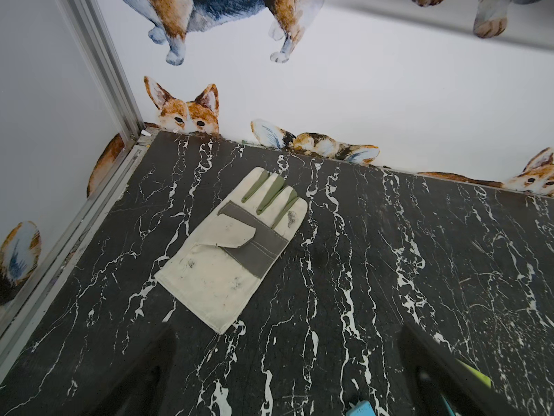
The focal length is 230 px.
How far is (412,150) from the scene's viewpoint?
0.497 meters

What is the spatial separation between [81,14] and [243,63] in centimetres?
25.2

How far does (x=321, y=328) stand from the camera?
1.042 feet

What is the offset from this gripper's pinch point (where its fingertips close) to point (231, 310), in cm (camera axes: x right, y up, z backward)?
(-6.5, -7.9, -21.9)

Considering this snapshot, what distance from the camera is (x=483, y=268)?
0.392 m

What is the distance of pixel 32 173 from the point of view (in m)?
0.344

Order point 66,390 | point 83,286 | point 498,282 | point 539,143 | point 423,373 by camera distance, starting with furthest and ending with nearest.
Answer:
point 539,143, point 498,282, point 83,286, point 66,390, point 423,373

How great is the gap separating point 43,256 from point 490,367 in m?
0.671

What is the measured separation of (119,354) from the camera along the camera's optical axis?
284 mm

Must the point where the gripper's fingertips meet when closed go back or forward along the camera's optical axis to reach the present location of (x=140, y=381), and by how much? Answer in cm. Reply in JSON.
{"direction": "back", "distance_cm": 2.1}

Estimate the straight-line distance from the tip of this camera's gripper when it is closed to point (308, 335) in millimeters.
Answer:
244

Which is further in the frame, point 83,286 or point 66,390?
point 83,286

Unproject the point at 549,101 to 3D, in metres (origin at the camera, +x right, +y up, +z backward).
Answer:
(0.485, 0.178, -0.386)

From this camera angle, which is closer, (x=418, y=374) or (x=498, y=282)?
(x=418, y=374)

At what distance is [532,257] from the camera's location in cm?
41.5

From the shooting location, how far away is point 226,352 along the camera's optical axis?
294mm

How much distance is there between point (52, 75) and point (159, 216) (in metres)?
0.241

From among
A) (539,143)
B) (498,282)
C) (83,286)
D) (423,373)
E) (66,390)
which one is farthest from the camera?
(539,143)

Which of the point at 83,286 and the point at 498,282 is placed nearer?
the point at 83,286

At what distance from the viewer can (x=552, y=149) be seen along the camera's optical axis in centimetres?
45.1

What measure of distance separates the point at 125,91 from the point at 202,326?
442 mm

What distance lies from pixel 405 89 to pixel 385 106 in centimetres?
4.1

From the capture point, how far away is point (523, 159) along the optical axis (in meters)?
0.478

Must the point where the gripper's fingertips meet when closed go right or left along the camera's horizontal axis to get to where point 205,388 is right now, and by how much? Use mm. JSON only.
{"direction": "left", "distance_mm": 86}

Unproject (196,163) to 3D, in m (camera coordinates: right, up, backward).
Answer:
(-0.156, 0.083, -0.462)

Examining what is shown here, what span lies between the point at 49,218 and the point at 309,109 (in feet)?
1.544

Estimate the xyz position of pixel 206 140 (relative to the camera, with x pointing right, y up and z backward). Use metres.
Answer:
(-0.149, 0.136, -0.502)
